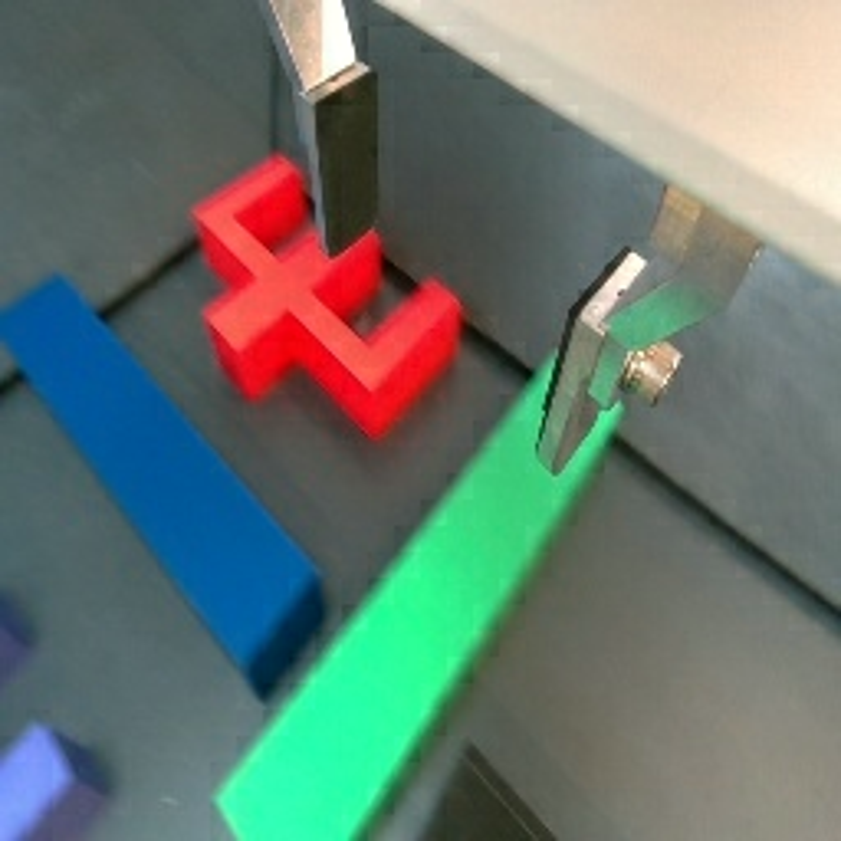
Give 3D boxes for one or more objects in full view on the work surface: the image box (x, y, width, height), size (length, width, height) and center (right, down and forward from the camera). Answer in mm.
red plastic block: [194, 158, 266, 279], [157, 102, 30], [-69, -50, 294] mm

